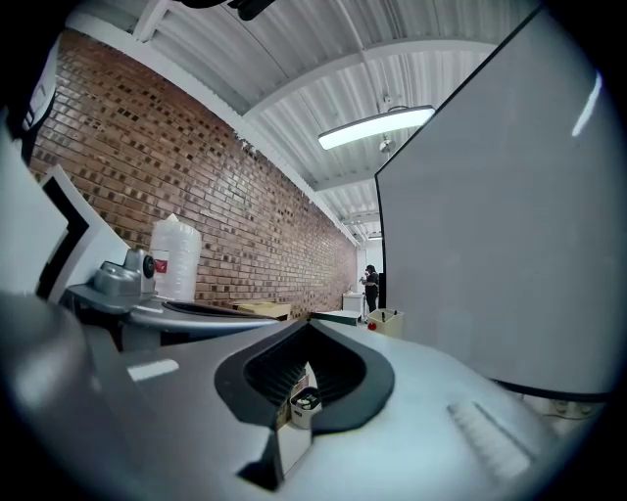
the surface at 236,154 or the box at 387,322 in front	box at 387,322
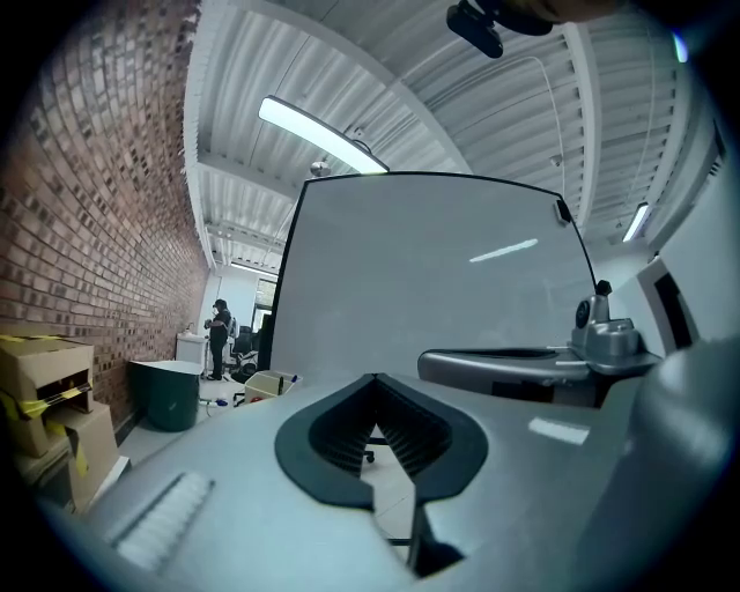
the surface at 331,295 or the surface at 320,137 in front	surface at 331,295
